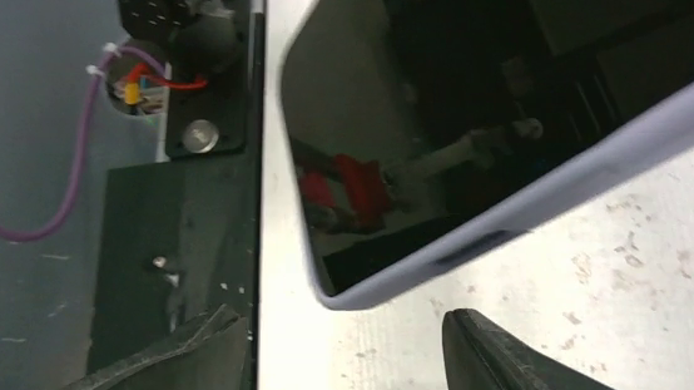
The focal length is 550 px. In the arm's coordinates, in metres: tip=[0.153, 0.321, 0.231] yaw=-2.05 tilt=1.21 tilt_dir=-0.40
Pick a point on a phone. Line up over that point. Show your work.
Phone: pixel (505, 77)
Going straight down, the gripper lands at: (340, 319)
Offset right in the image ≈ 0.042 m
Offset up in the image ≈ 0.017 m
Image right, in the arm's axes = (cos(yaw), sin(yaw)) = (cos(-2.05), sin(-2.05)) = (-0.461, -0.887)
Image up, in the arm's axes = (-sin(yaw), cos(yaw)) = (0.887, -0.461)
Move = offset right × image right + offset up × image up = 0.042 × (-0.461, -0.887) + 0.017 × (0.887, -0.461) = (-0.004, -0.045) m
New position = tip + move = (0.153, 0.321) + (-0.004, -0.045) = (0.149, 0.276) m
Distance to move = √((-0.004)² + (-0.045)²) = 0.045 m
Lined up to begin with (within 0.02 m)? 0.045 ≥ 0.02, so no
